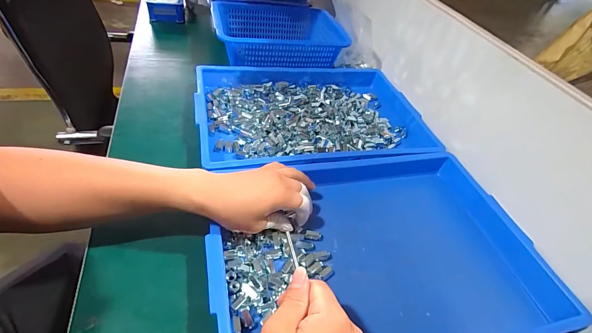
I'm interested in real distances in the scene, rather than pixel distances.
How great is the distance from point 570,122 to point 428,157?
195 mm

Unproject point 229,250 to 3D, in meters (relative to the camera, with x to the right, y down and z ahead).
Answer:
(-0.080, 0.101, 0.361)

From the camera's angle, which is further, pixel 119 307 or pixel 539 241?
pixel 539 241

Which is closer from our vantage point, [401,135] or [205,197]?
[205,197]

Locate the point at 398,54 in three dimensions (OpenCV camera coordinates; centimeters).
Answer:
(22.4, -24.5, 65.3)

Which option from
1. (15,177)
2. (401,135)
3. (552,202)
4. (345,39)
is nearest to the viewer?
(15,177)

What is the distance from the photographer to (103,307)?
1.055 feet

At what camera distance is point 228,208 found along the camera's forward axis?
333mm

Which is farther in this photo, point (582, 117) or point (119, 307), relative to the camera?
point (582, 117)

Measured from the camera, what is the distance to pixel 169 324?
32.0 cm

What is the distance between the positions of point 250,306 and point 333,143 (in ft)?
1.012

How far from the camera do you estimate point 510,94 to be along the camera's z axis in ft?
1.526

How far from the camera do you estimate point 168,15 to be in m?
0.811

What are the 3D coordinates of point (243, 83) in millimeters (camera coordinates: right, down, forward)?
(-111, -178, 640)

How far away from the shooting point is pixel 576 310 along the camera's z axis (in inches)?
13.90

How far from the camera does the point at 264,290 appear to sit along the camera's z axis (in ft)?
1.127

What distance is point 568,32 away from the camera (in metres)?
1.752

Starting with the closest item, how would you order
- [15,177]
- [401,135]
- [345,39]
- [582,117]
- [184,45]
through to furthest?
[15,177] < [582,117] < [401,135] < [345,39] < [184,45]

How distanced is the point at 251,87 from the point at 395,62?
32.3 centimetres

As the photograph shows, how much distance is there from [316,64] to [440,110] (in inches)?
11.75

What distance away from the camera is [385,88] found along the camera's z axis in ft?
2.268

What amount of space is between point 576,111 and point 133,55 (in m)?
0.823

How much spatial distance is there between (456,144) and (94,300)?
0.591 metres
